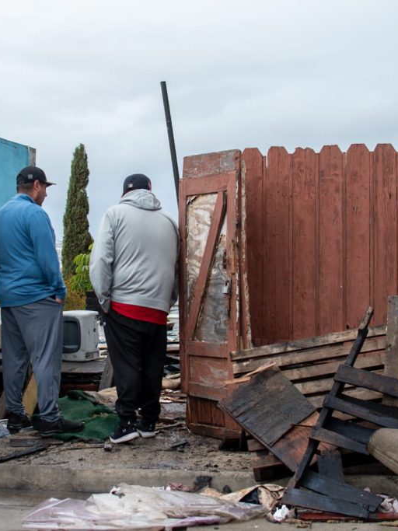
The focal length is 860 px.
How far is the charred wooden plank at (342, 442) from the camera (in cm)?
543.4
